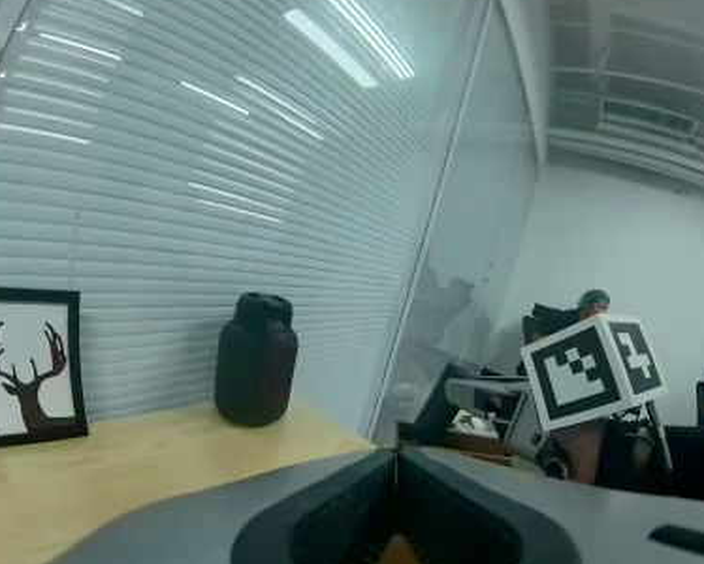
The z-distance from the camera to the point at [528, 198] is 2.39 m.
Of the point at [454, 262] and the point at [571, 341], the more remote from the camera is the point at [454, 262].
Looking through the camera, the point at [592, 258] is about 2.24 m away.
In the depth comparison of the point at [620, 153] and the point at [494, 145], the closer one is the point at [494, 145].
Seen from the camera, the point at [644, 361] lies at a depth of 0.13 m.
